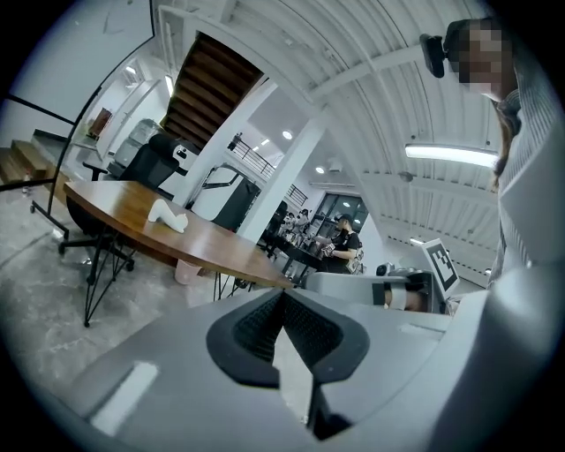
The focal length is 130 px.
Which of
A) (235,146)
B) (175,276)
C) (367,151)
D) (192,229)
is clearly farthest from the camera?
(235,146)

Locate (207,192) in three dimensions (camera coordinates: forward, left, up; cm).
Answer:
(162.3, 100.0, 44.2)

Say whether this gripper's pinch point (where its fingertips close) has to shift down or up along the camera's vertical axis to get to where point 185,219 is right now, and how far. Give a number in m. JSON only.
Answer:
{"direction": "up", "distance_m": 0.077}

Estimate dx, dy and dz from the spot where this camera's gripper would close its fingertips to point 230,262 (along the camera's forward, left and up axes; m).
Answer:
(0.404, 0.216, -0.101)

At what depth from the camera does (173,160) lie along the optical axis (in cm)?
82.8

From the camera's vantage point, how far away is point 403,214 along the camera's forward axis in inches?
107.27

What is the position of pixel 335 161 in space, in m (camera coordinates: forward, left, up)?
(5.939, -2.608, 3.097)

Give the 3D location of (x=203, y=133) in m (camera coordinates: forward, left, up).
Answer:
(2.258, 1.655, 1.934)

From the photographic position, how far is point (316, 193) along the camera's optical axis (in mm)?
6834

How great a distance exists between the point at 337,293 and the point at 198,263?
43.8 cm

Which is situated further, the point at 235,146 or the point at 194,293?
the point at 235,146

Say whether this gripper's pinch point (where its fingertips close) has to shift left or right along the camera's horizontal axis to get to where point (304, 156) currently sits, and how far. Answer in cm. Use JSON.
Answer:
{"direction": "right", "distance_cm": 28.2}

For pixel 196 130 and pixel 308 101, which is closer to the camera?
pixel 308 101

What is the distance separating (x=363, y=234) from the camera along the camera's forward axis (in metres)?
5.199

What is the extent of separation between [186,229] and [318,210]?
23.070 ft

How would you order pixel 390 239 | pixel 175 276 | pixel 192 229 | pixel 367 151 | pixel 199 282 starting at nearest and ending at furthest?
pixel 192 229 → pixel 175 276 → pixel 199 282 → pixel 367 151 → pixel 390 239

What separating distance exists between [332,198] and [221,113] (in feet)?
21.542

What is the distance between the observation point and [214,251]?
0.520 metres

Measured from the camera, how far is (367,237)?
4986mm

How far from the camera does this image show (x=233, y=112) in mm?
1254

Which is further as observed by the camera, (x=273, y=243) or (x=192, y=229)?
(x=273, y=243)

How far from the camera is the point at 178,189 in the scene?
122.3 centimetres

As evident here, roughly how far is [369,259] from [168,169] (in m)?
5.949

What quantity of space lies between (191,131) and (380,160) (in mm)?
3806

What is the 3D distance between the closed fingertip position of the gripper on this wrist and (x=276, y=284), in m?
0.546

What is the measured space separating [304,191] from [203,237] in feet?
20.582

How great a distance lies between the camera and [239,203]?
180.2 cm
